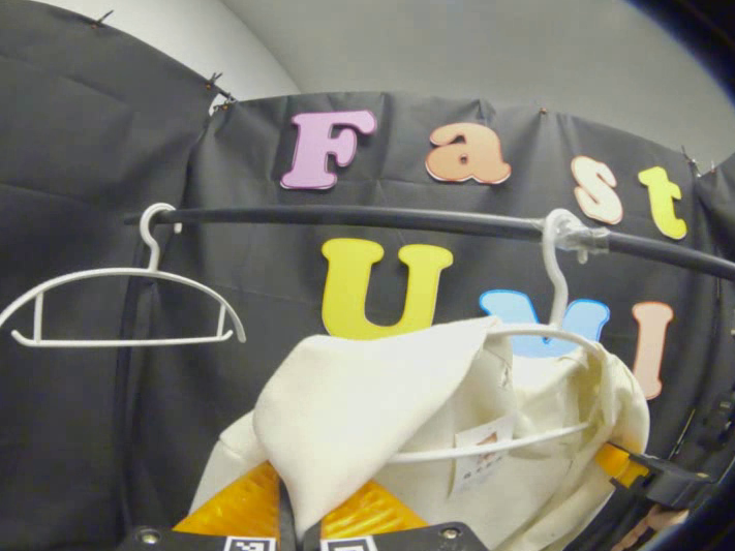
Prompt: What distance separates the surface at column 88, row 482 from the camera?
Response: 53.5 centimeters

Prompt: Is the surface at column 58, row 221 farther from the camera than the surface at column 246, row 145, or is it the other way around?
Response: The surface at column 246, row 145

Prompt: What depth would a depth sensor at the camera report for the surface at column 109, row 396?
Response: 68.6 centimeters

